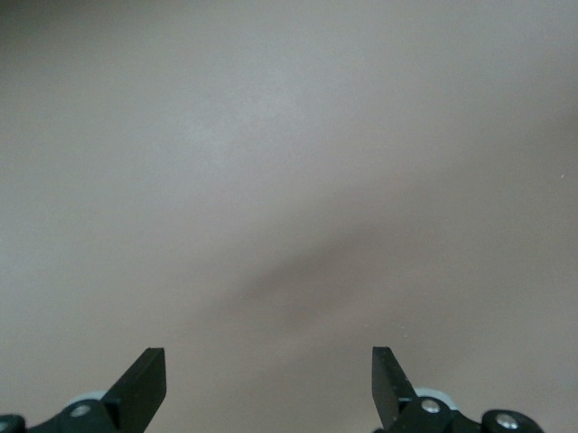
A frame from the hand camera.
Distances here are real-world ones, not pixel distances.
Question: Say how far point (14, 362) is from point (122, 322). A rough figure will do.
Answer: 17 centimetres

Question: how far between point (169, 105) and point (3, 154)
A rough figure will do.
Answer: 24 centimetres

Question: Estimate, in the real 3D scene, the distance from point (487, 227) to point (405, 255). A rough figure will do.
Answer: 14 centimetres

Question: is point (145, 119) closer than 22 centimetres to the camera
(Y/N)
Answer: N

